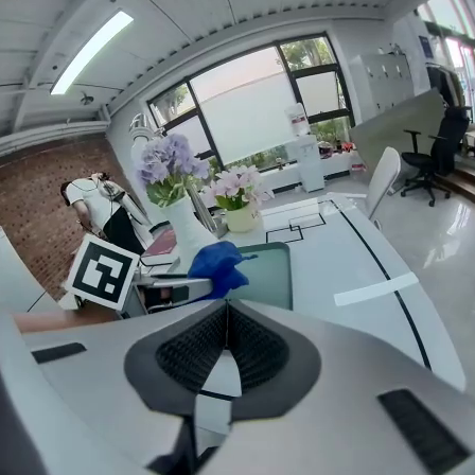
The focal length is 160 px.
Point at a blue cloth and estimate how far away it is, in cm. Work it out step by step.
Position in the image: (215, 262)
Edge pixels: (194, 258), (245, 284)
Size in the image = sqrt((245 - 194)^2 + (284 - 258)^2) = 57 px
True size: about 9.1 cm
Distance from the camera = focal length * true size / size in the image = 160 * 9.1 / 57 = 25.5 cm
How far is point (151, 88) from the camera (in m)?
2.203
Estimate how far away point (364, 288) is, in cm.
21.6
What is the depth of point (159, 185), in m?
0.241
